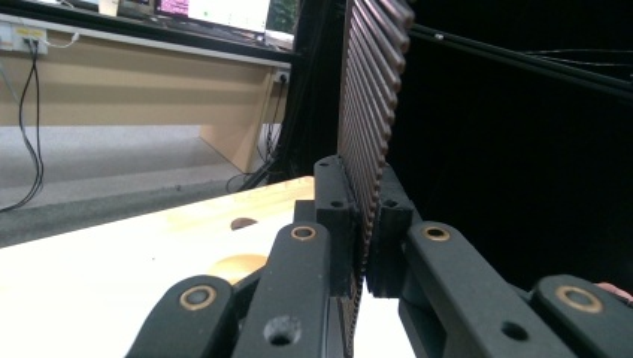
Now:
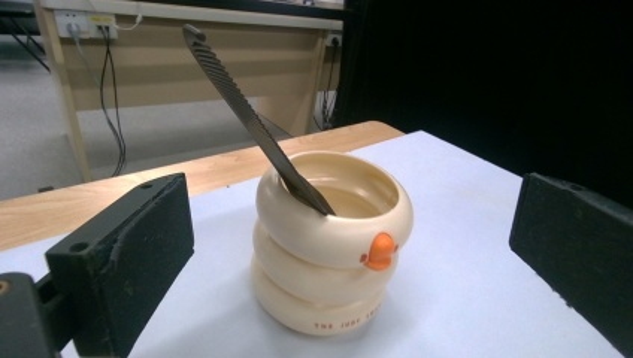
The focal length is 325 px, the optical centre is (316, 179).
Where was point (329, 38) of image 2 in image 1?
[277, 74]
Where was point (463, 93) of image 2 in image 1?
[396, 143]
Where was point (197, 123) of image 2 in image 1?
[133, 143]
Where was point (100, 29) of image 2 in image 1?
[27, 42]
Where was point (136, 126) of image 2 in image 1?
[60, 141]
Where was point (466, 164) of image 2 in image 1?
hidden
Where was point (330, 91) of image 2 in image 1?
[275, 124]
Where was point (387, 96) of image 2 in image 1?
[328, 137]
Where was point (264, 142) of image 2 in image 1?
moved
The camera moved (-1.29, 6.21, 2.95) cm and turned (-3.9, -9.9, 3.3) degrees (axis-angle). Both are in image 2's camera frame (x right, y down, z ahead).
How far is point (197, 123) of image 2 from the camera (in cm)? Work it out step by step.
Same point in image 1: (133, 143)
Lens distortion: small
Without the rotation = (133, 143) rotated by (3.9, 9.9, -3.3) degrees = (198, 132)
Parallax in y = 132 − 123 = 9 px, too small to triangulate
Depth ≈ 206.8 cm
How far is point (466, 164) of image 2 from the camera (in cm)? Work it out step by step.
Same point in image 1: hidden, so can't triangulate
Depth ≈ 50.1 cm
